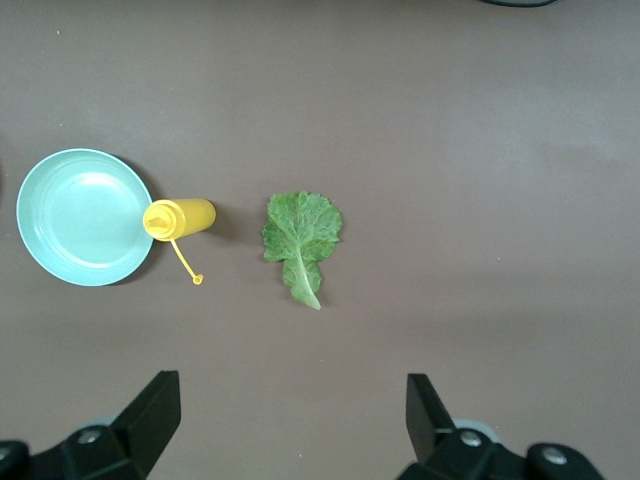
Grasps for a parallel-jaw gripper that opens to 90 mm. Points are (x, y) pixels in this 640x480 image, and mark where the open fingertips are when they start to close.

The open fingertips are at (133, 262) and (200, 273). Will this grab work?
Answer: No

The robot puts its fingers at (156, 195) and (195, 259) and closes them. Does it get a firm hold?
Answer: Yes

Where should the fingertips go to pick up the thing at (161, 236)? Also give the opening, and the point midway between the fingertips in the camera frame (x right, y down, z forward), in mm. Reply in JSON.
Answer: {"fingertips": [[152, 199], [192, 237]], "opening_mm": 64, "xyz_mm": [-176, -27, 453]}

